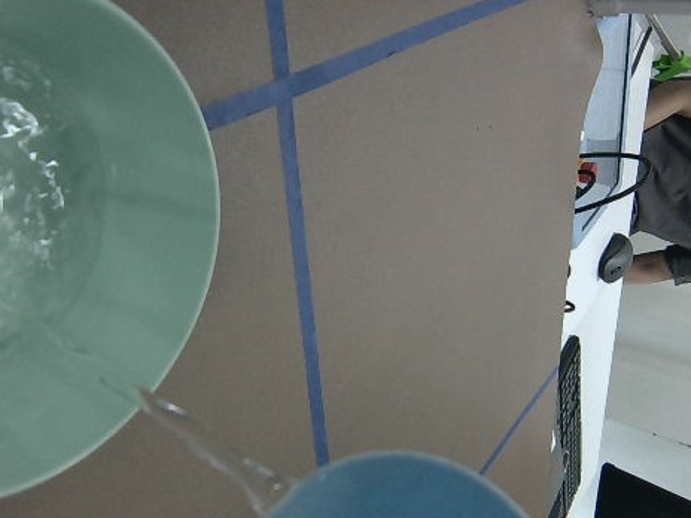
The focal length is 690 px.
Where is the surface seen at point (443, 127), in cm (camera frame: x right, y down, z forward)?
(5.7, -7.7, 40.3)

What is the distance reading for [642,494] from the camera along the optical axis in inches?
36.15

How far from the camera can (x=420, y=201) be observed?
40.1cm

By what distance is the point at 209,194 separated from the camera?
20.0cm

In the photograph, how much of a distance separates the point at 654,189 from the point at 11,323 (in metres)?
1.80

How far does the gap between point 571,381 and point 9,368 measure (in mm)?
1087

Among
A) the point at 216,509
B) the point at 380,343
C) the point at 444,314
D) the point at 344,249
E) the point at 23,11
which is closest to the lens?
the point at 23,11

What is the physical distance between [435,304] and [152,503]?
0.764 ft

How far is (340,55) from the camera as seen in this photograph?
30.8 centimetres

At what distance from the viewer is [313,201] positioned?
0.32 meters

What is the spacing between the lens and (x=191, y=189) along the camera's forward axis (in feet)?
0.66

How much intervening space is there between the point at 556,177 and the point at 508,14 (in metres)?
0.19

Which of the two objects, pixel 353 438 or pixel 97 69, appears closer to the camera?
pixel 97 69

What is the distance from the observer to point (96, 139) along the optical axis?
0.20 m

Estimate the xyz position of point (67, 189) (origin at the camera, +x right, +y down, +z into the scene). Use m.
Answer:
(-0.082, -0.020, 0.202)

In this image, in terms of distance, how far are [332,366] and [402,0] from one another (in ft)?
0.62

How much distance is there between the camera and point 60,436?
183mm

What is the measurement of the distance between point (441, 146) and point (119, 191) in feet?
0.79

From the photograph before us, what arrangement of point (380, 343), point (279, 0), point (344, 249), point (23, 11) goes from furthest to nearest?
point (380, 343)
point (344, 249)
point (279, 0)
point (23, 11)

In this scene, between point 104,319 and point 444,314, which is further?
point 444,314

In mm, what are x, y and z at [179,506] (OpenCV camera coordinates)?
(-69, 104, 287)

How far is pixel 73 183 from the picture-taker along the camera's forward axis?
20.2cm

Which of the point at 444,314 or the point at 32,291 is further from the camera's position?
the point at 444,314
